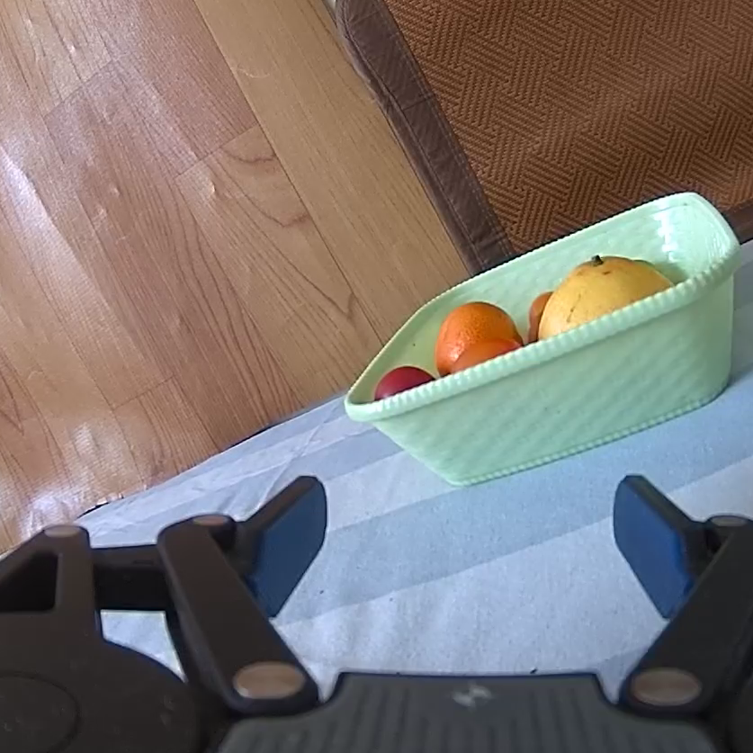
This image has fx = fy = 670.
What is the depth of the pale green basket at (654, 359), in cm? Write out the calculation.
Physical span ~ 14.4 cm
Edges: (377, 427), (732, 279)
Span in pixels = sqrt((732 - 377)**2 + (427 - 279)**2) = 385 px
Depth = focal length * physical span / span in pixels = 670 * 14.4 / 385 = 25.1 cm
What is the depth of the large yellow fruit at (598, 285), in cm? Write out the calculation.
Physical span ~ 4.5 cm
Edges: (543, 309), (649, 264)
Span in pixels = sqrt((649 - 543)**2 + (309 - 264)**2) = 115 px
Depth = focal length * physical span / span in pixels = 670 * 4.5 / 115 = 26.2 cm
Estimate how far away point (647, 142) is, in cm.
46.8
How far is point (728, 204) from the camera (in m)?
0.47
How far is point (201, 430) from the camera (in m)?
0.56
